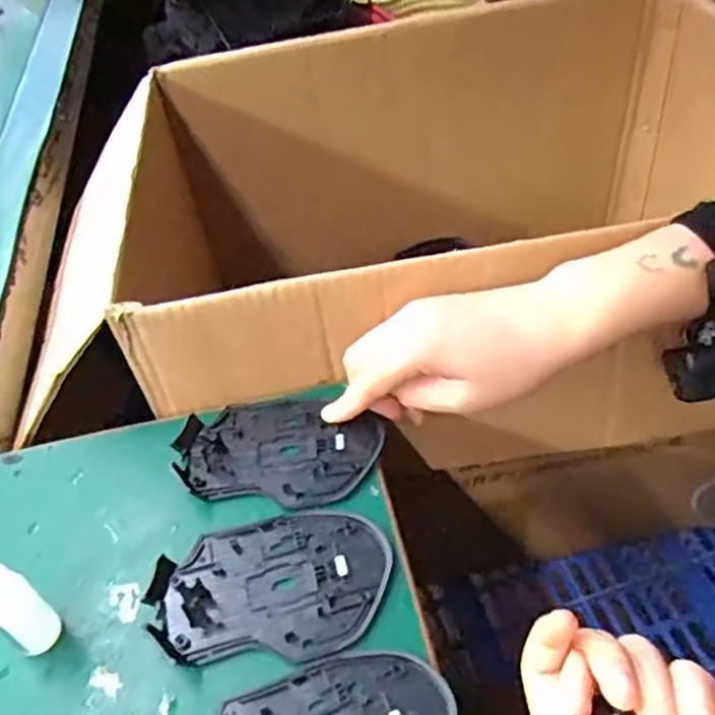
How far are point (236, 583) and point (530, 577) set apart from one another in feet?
1.450

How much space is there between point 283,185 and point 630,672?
610mm

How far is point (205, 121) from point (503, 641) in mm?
589

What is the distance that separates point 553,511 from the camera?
0.590m

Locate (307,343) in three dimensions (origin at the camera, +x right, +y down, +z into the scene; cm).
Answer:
(-3.1, -0.8, 40.8)

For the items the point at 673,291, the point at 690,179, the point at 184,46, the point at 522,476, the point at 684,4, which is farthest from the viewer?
the point at 184,46

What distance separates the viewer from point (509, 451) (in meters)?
0.480

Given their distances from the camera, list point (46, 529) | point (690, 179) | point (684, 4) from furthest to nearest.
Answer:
point (690, 179), point (684, 4), point (46, 529)

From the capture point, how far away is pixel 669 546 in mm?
682

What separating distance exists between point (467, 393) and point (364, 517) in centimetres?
8.5

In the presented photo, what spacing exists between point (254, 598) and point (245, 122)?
510 mm

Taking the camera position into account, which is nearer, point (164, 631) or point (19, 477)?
point (164, 631)

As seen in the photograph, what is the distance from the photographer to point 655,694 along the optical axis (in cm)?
26.3

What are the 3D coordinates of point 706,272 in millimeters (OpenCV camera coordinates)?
(171, -42, 329)

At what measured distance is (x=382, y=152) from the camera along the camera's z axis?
2.480 feet

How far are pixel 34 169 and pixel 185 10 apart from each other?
58.6 centimetres

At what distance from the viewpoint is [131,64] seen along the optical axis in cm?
126.3

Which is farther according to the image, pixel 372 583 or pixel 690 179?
pixel 690 179

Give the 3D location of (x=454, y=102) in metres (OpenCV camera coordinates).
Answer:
(0.106, -0.280, 0.733)

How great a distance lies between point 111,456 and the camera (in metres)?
0.406

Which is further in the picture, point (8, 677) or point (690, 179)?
point (690, 179)

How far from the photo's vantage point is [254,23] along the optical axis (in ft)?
3.603

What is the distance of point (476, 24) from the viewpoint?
25.64 inches
